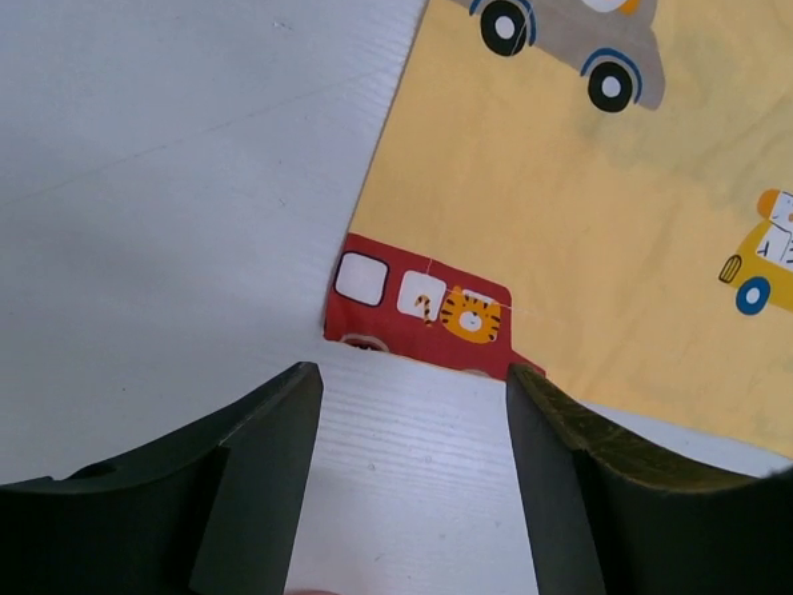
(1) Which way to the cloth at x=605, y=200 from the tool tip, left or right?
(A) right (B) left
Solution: A
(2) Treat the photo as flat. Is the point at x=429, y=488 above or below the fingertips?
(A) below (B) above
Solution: A
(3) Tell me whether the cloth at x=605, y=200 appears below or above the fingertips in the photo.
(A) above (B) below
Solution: A
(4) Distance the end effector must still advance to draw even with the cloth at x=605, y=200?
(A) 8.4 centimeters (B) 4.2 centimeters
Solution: A
